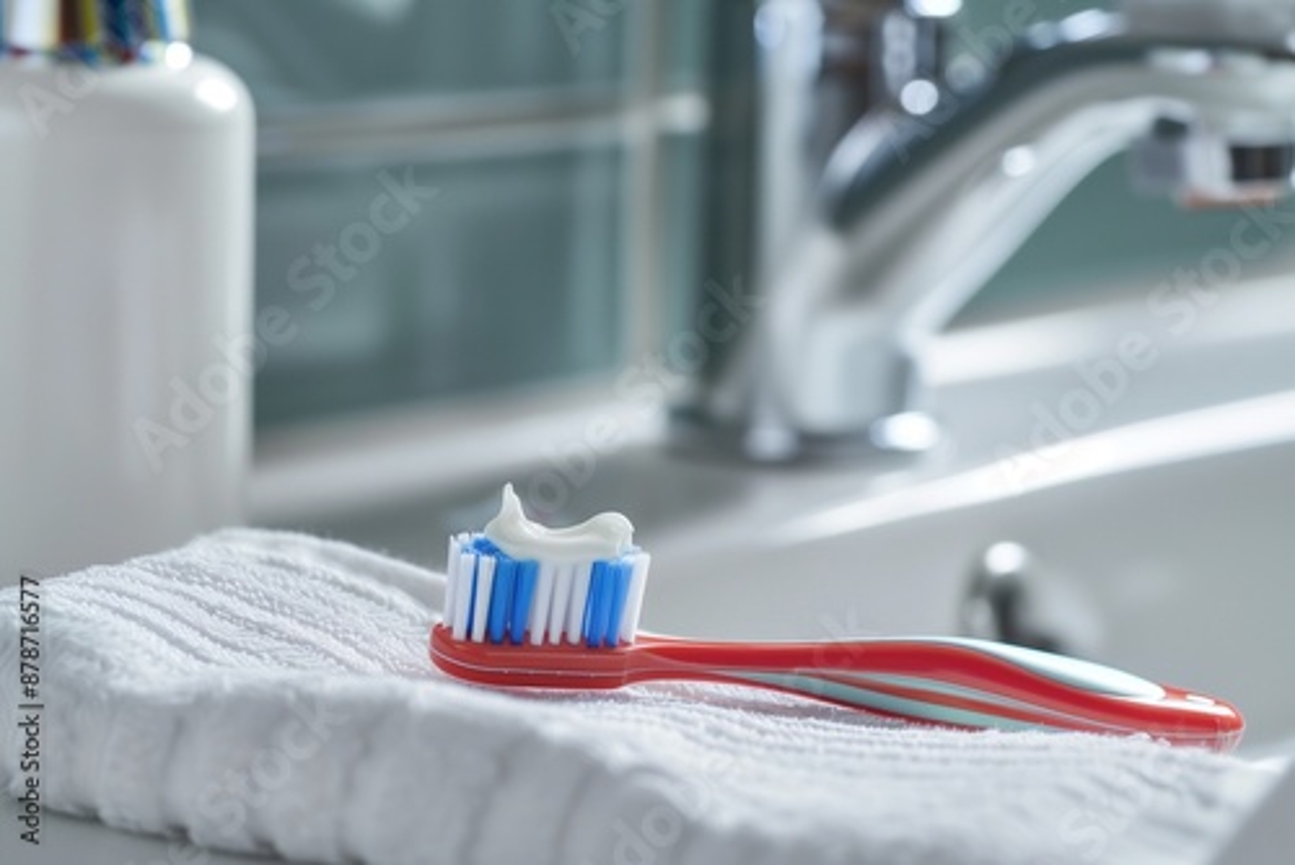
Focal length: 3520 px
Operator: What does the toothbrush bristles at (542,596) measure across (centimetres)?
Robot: 1.2 centimeters.
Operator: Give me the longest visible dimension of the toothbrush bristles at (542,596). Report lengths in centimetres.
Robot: 2.8 centimeters.
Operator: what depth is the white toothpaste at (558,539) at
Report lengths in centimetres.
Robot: 51.5 centimeters.
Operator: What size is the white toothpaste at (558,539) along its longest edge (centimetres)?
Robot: 2.1 centimeters.
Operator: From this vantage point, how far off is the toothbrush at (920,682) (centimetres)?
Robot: 51.5 centimeters.
